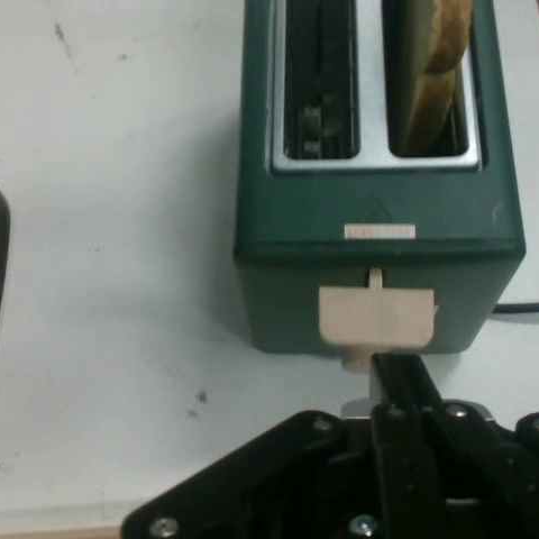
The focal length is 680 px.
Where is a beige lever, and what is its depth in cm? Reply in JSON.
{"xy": [376, 316], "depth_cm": 29.6}
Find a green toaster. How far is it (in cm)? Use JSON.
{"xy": [374, 207], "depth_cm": 29.2}
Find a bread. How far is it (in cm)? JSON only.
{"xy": [436, 67], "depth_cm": 28.8}
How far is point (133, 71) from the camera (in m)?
0.541
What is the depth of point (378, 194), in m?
0.294
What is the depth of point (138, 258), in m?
0.477
